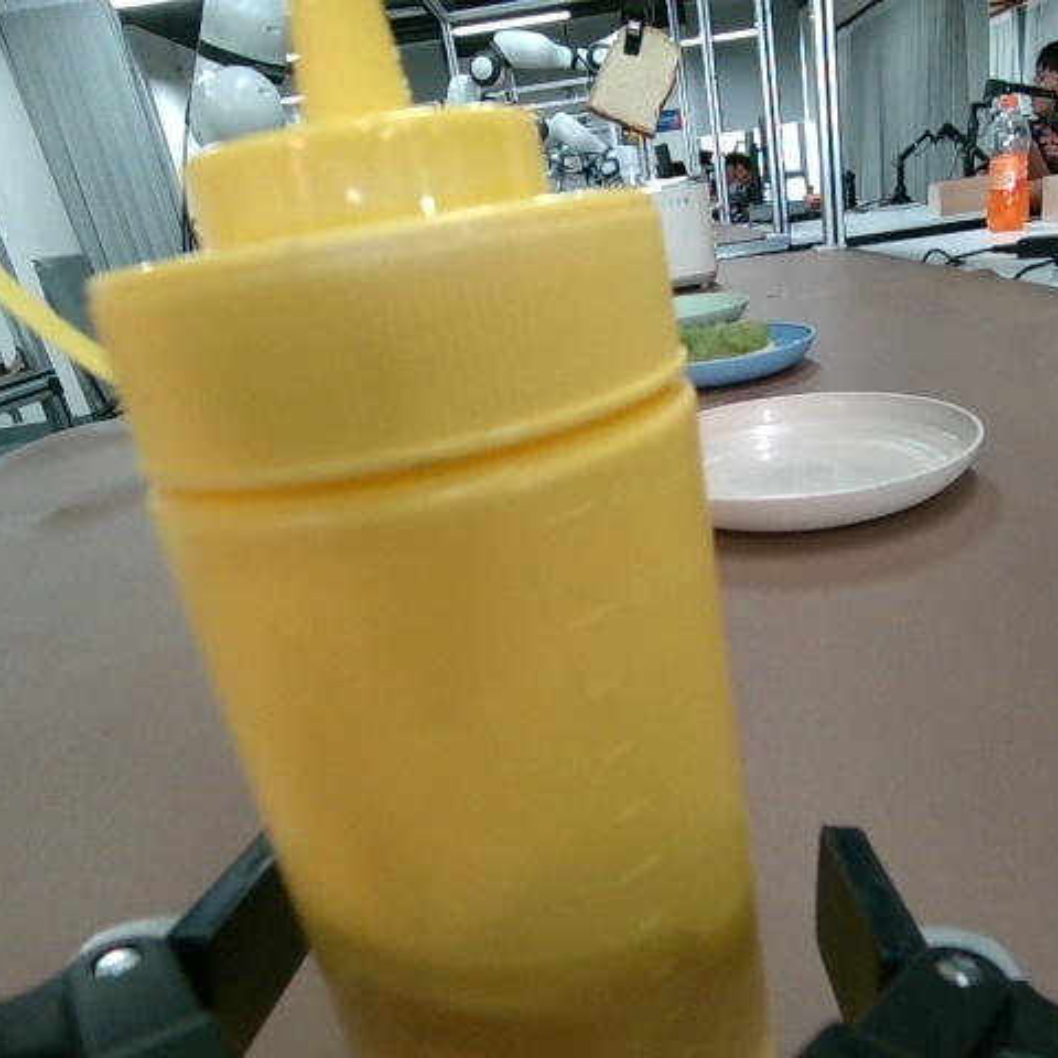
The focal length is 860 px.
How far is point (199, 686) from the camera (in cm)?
35.7
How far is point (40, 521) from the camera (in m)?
0.652
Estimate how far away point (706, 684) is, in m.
0.102
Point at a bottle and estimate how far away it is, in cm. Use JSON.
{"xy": [448, 618], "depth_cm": 8.1}
